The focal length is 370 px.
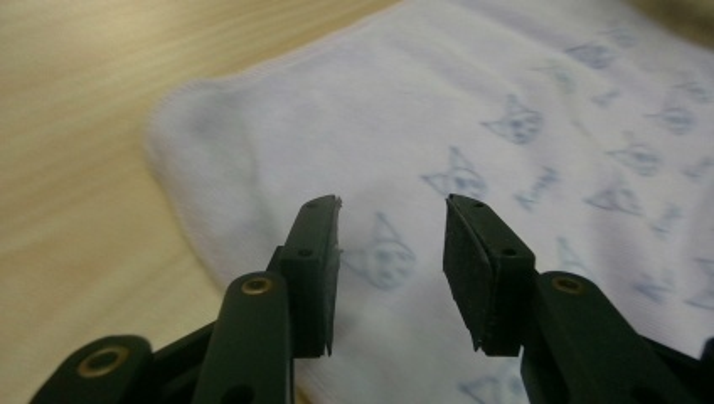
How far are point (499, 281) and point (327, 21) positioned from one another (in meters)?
0.177

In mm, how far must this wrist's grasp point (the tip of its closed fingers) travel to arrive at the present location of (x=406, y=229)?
36

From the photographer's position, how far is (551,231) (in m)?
0.164

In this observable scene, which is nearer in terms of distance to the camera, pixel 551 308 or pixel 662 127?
pixel 551 308

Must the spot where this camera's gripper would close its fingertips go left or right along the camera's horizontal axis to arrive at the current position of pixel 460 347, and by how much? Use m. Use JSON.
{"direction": "right", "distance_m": 0.027}

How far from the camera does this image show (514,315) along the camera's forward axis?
0.074 metres

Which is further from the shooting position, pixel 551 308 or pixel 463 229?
pixel 463 229

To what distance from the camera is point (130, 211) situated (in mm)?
127

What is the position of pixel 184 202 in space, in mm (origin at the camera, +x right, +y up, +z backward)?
(-63, 0, -132)

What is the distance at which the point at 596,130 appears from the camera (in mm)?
206

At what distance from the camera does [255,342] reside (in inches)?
2.19

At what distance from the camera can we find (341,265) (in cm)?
13.4

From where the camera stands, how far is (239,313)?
62mm

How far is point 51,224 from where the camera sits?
119mm

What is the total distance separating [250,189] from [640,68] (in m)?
0.273

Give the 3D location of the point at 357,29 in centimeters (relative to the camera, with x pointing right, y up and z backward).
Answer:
(0.0, 9.5, -20.1)

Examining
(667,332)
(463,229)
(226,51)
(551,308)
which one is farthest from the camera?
(226,51)

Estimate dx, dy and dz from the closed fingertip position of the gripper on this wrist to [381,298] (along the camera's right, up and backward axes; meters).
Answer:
(-0.001, -0.027, -0.018)

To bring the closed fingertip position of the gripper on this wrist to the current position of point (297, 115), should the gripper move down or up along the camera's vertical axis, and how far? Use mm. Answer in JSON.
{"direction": "up", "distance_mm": 46}

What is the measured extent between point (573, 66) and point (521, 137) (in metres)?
0.085

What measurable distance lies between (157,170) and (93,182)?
0.021m

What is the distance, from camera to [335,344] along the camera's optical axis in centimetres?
12.1

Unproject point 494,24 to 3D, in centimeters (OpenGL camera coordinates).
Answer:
(8.8, 11.5, -23.4)

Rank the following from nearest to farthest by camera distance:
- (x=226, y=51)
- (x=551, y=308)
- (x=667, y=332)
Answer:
1. (x=551, y=308)
2. (x=667, y=332)
3. (x=226, y=51)

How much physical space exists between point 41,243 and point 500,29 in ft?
0.845

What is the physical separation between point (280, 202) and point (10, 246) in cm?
8.4

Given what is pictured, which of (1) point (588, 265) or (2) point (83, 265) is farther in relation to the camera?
(1) point (588, 265)
